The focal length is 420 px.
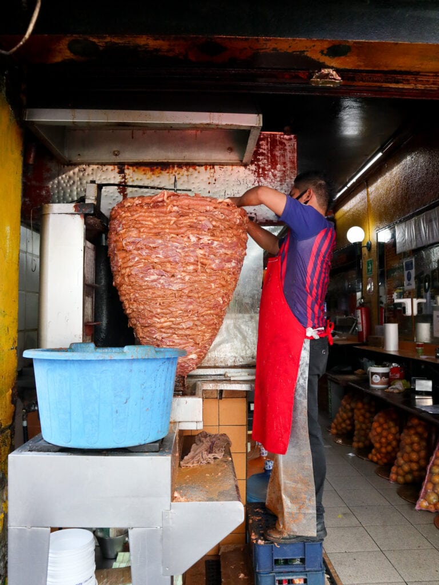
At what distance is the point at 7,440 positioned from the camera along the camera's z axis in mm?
2158

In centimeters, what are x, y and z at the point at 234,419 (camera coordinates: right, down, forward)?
(10, 84, 282)

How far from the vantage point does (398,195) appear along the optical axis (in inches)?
225

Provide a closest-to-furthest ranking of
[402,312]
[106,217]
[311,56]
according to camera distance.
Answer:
1. [311,56]
2. [106,217]
3. [402,312]

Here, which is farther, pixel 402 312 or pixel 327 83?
pixel 402 312

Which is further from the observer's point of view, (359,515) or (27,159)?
(359,515)

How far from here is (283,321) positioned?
2.26m

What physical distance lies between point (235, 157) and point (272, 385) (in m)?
1.50

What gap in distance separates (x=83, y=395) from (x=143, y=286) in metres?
0.58

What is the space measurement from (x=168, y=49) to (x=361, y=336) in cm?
546

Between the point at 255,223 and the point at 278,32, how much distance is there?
3.23ft

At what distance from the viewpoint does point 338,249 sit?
852cm

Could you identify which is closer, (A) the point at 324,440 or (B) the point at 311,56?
(B) the point at 311,56

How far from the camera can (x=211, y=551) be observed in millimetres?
2775

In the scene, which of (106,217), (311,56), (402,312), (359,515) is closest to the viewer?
(311,56)

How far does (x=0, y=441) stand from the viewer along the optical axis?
209 centimetres

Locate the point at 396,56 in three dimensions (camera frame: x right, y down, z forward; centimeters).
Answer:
(86, -114, 205)

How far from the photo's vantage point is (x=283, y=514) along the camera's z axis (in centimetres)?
222

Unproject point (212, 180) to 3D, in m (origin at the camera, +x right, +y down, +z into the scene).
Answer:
(-0.04, -0.75, 2.82)

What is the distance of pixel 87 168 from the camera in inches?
111

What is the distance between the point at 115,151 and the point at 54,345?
1.36 meters

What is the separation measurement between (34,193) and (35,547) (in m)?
2.09

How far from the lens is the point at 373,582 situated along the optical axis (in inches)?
103
